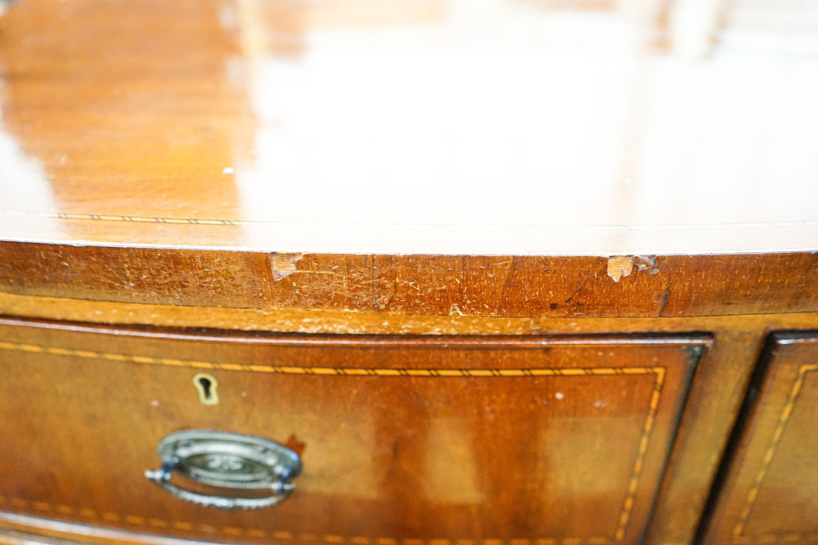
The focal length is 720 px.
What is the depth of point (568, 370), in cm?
37.0
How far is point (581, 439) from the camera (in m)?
0.390
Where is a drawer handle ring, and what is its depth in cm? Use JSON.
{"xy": [226, 467], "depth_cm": 40.7}
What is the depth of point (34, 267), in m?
0.347
